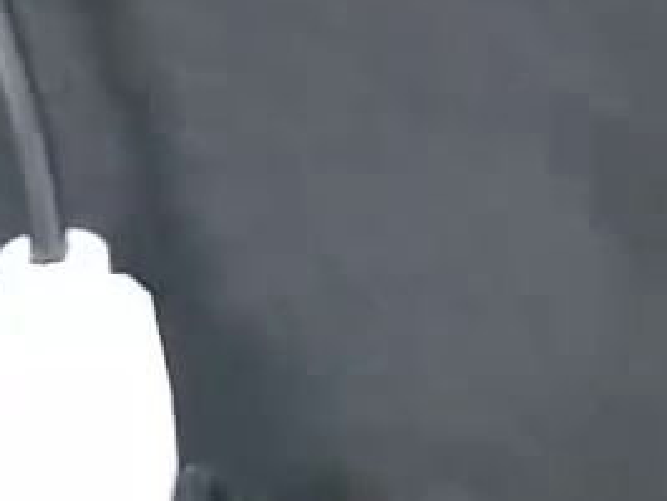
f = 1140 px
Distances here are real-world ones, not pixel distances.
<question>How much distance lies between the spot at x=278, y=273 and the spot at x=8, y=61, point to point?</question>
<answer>around 3.5 centimetres</answer>
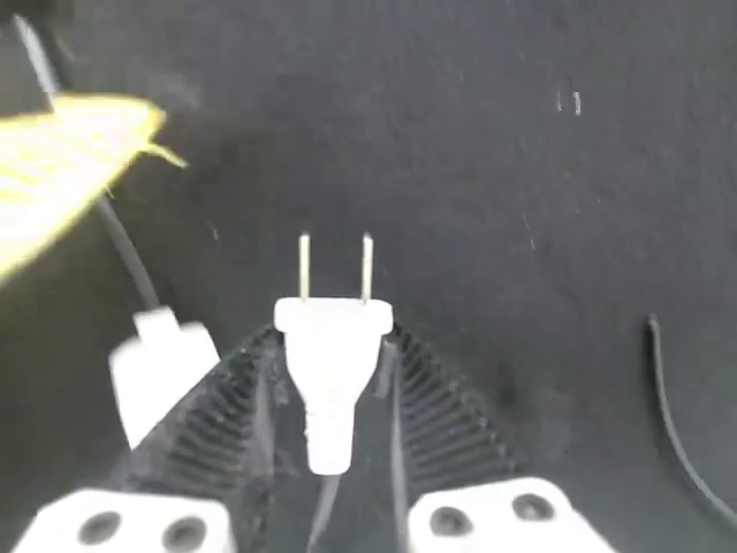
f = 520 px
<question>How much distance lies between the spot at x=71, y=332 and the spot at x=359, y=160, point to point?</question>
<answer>around 10.8 centimetres</answer>
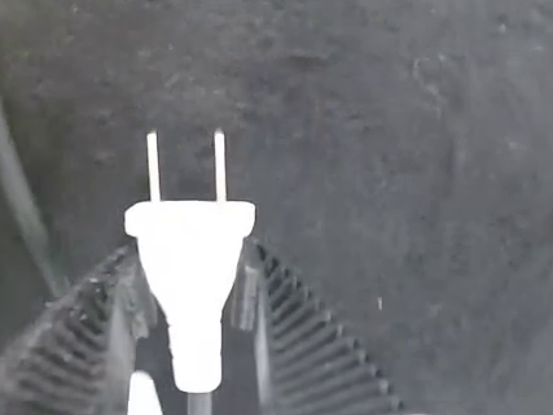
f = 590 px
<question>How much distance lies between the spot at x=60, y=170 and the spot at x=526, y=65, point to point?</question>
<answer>around 10.6 centimetres</answer>
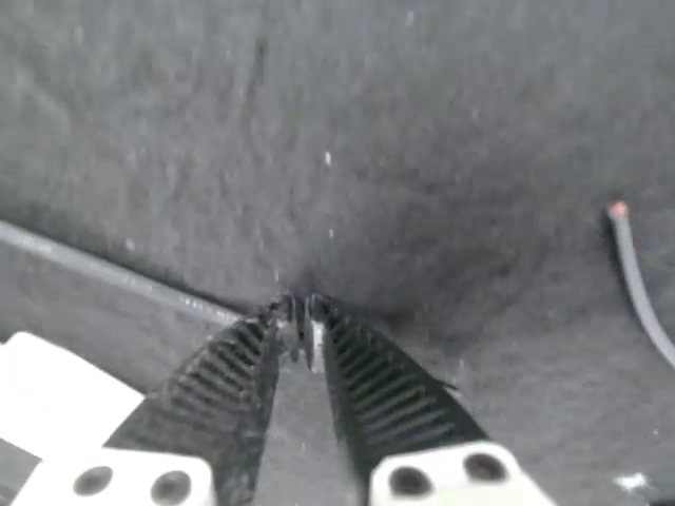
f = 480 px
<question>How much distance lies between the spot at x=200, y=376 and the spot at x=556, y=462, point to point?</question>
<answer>around 12.5 centimetres</answer>
